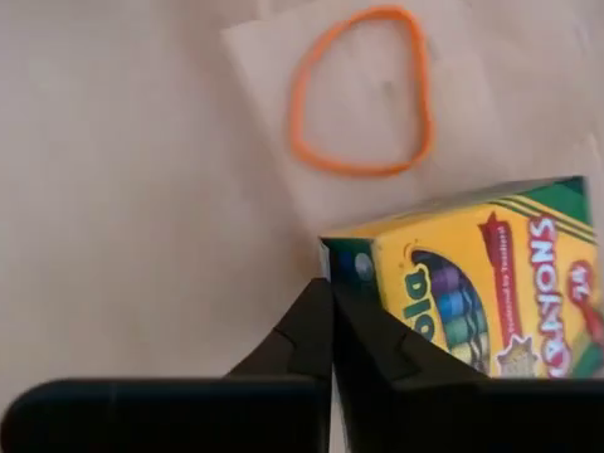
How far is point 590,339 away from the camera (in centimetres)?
13.7

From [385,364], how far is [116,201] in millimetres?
96

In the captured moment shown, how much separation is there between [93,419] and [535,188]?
0.14 metres

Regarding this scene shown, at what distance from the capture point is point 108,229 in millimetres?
122

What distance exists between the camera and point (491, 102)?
0.16 meters

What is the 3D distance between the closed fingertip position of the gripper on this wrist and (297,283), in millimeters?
32

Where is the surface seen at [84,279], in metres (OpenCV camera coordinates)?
(-0.065, 0.016, 0.120)

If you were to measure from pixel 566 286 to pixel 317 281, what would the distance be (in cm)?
8.8

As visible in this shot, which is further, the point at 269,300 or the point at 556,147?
the point at 556,147

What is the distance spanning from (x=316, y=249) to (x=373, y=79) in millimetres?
64

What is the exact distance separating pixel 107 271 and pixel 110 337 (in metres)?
0.02

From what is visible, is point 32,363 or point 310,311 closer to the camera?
point 310,311

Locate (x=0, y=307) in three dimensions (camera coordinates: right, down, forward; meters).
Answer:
(-0.086, 0.023, 0.113)

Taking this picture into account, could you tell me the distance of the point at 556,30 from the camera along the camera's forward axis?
0.567 ft

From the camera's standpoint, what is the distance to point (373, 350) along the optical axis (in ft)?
0.22

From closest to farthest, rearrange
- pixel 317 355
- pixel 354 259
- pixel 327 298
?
pixel 317 355
pixel 327 298
pixel 354 259

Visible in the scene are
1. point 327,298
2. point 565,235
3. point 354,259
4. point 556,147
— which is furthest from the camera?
point 556,147

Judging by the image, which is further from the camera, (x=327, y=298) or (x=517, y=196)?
(x=517, y=196)

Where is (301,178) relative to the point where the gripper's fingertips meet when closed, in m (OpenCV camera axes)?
(-0.008, -0.037, 0.030)

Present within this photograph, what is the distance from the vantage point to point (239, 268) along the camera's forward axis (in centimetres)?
13.4

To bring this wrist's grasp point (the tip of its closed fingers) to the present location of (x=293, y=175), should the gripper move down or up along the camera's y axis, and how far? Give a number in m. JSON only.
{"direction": "up", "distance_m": 0.037}

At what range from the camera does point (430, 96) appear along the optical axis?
155 mm

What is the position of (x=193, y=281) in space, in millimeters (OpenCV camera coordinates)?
(-35, 18, 129)

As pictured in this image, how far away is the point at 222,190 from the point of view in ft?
0.43

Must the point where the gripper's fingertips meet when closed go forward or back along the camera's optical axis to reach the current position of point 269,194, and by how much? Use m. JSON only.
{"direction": "forward", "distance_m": 0.027}

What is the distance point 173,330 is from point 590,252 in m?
0.14

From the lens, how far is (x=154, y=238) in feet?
0.41
